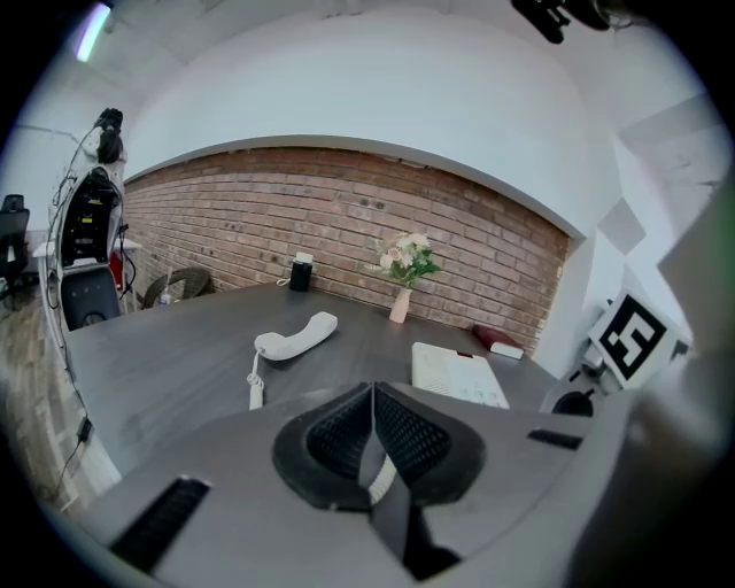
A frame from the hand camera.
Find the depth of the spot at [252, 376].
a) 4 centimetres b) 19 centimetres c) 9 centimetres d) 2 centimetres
b) 19 centimetres
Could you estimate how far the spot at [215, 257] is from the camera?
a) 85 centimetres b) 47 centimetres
a) 85 centimetres
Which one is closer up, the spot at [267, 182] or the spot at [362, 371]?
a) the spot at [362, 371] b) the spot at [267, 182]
a) the spot at [362, 371]
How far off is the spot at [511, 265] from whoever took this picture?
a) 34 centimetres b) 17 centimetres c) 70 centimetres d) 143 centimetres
c) 70 centimetres
